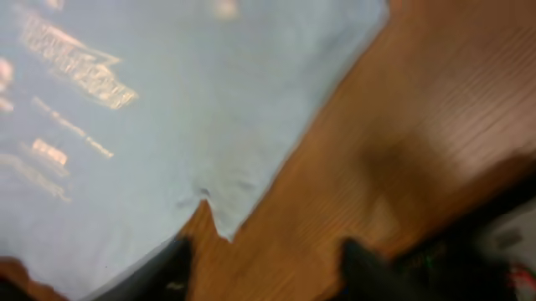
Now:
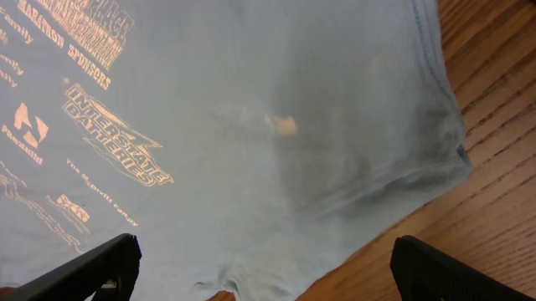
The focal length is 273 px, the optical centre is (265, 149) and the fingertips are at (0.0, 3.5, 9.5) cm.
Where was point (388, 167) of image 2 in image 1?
[320, 27]
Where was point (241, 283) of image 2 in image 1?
[212, 188]
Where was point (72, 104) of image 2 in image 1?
[31, 34]
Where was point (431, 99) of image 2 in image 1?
out of view
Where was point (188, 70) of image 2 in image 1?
out of view
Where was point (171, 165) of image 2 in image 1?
[133, 79]
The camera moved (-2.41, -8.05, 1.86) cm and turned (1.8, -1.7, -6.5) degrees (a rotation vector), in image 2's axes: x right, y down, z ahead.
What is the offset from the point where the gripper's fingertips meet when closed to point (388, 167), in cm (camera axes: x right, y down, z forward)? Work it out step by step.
Same point in image 1: (320, 27)
Lens distortion: small
Without the rotation = (320, 27) rotated by (-1.8, 1.7, 6.5) degrees = (341, 44)
Parallax in y = 44 − 167 = -123 px
Pixels from centre = 44 − 149 = -105 px
Depth = (focal length × move down − pixels from centre × move ahead) / parallax = (273 × (-8.05) − (-105) × 1.86) / (-123) = (-2197.65 − (-195.3)) / (-123) = -2002.35 / (-123) = 16.3 cm
Right of the camera = (x − centre x) × depth / focal length = (388 − 265) × 16.3 / 273 = 7.3 cm
Down from the camera = (y − centre y) × depth / focal length = (167 − 149) × 16.3 / 273 = 1.1 cm
From the fingertips = (right, down, depth) − fingertips = (7.3, 1.1, 16.3) − (0.0, 3.5, 9.5) = (7.3, -2.4, 6.8) cm
Between the fingers? no
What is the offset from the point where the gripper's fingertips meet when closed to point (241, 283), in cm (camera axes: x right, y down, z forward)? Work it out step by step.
Same point in image 1: (212, 188)
Lens distortion: small
Without the rotation = (212, 188) rotated by (-1.8, 1.7, 6.5) degrees = (216, 191)
Parallax in y = 191 − 283 = -92 px
Pixels from centre = 191 − 149 = 42 px
Depth = (focal length × move down − pixels from centre × move ahead) / parallax = (273 × (-8.05) − 42 × 1.86) / (-92) = (-2197.65 − 78.12) / (-92) = -2275.77 / (-92) = 24.7 cm
Right of the camera = (x − centre x) × depth / focal length = (241 − 265) × 24.7 / 273 = -2.2 cm
Down from the camera = (y − centre y) × depth / focal length = (283 − 149) × 24.7 / 273 = 12.1 cm
From the fingertips = (right, down, depth) − fingertips = (-2.2, 12.1, 24.7) − (0.0, 3.5, 9.5) = (-2.2, 8.6, 15.2) cm
Between the fingers? no
